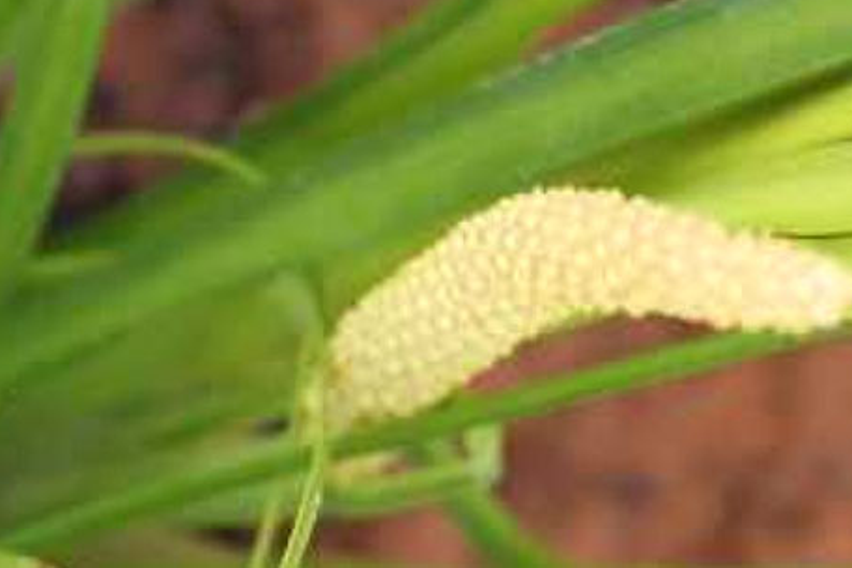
[request] Give the depth of the pale yellow inflorescence relative to the camera.
[reply] Approx. 0.377 m.
[request] Judging by the image, how wide do you think the pale yellow inflorescence is?
[reply] Approx. 0.013 m.
